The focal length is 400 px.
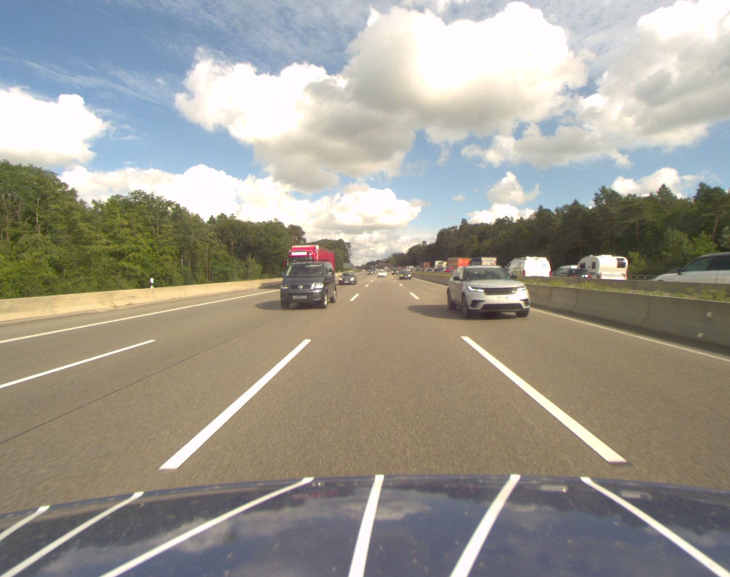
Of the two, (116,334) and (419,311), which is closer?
(116,334)

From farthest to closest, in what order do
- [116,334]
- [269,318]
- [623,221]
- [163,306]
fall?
1. [623,221]
2. [163,306]
3. [269,318]
4. [116,334]

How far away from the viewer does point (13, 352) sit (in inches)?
380

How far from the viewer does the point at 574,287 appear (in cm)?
1473

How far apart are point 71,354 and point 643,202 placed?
88366 mm

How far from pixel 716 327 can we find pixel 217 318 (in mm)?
14492

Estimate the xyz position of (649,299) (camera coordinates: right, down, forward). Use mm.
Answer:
(7356, 263, 10074)

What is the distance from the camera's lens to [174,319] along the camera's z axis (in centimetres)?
1527

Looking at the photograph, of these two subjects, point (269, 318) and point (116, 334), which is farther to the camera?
point (269, 318)

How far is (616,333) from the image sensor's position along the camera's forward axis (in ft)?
31.4

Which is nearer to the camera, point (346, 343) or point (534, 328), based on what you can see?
point (346, 343)

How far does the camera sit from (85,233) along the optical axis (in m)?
51.8

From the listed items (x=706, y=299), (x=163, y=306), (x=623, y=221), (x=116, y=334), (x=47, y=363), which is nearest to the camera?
(x=47, y=363)

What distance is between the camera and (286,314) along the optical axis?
51.7 ft

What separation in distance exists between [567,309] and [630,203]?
255 ft

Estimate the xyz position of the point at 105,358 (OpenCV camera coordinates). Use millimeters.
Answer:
(-5278, 1414, 8473)

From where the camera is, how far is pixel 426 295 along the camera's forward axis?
24140mm

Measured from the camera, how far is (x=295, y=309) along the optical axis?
18.0 meters

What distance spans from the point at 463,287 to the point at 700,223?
72007 mm

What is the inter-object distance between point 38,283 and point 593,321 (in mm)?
50224

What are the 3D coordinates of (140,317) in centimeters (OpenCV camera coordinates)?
(-888, 112, 1641)

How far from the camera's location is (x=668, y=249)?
47.0 m

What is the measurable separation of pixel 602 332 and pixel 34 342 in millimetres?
14432
